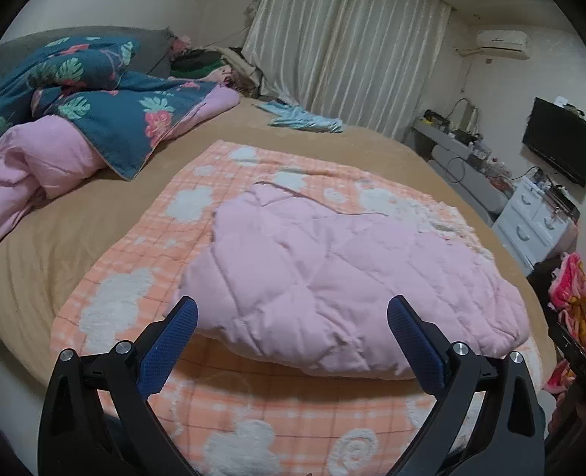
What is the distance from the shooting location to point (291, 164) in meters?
0.698

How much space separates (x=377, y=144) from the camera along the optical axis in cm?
129.3

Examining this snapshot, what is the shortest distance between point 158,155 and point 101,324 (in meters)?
0.549

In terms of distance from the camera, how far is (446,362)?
0.197 feet

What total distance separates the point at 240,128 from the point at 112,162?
615 millimetres

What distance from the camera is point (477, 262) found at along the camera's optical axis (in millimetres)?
376

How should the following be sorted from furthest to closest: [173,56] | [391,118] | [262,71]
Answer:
[391,118] → [262,71] → [173,56]

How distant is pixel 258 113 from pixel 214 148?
70.8 cm

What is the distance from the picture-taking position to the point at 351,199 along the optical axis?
0.632 meters

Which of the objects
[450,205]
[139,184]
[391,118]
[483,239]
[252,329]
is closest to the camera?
[252,329]

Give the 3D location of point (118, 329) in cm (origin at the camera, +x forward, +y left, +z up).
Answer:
(22.1, 22.3, -11.8)

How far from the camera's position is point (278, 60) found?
81.55 inches

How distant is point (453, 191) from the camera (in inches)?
41.22

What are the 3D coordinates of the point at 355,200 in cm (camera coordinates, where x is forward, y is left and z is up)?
(63.3, -17.7, 10.6)

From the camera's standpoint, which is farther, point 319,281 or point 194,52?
point 194,52

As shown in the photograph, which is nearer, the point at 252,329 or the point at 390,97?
the point at 252,329

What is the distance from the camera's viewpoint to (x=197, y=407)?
0.635ft

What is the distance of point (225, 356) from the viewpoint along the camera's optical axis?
248 mm

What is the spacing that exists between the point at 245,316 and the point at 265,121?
1.134m

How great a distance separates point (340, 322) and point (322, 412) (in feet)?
0.420

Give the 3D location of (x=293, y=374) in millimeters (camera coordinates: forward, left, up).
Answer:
(249, -1, -166)

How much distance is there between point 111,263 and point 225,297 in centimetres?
25.0
